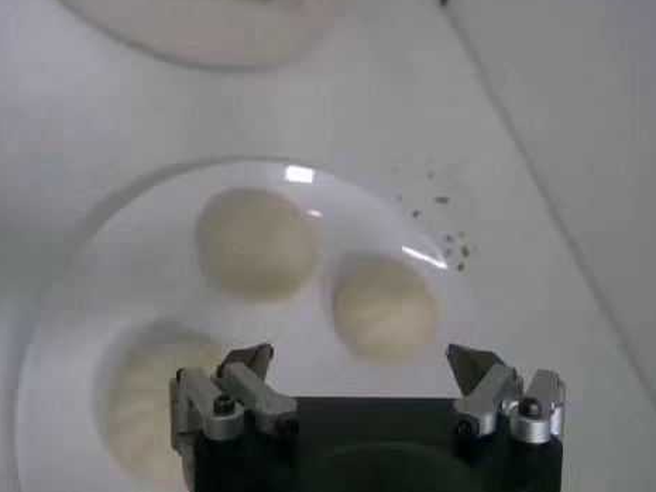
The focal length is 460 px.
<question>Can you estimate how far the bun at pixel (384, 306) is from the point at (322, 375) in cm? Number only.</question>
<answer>7.9</answer>
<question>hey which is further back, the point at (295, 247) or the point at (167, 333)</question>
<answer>point at (295, 247)</answer>
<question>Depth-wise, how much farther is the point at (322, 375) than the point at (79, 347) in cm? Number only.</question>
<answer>6.3</answer>
